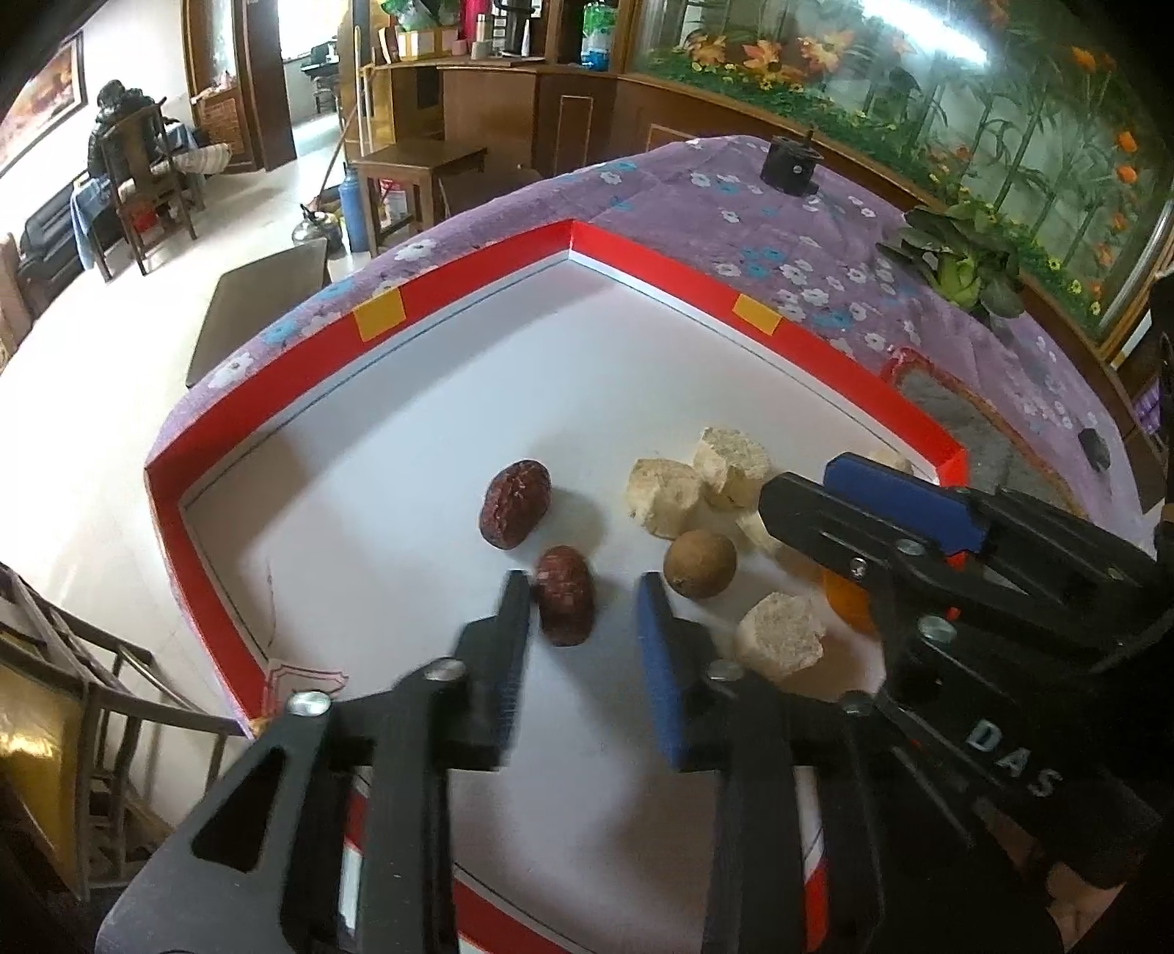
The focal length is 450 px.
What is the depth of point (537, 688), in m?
0.12
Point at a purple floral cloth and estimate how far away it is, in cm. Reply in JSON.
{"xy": [698, 203], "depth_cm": 33.5}
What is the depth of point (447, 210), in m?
1.01
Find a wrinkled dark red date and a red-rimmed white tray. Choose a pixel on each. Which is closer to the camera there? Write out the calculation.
Wrinkled dark red date: pixel (564, 591), depth ≈ 11.7 cm
Red-rimmed white tray: pixel (320, 501), depth ≈ 14.1 cm
Comparison: 11.7 < 14.1
Answer: wrinkled dark red date
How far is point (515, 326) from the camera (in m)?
0.20
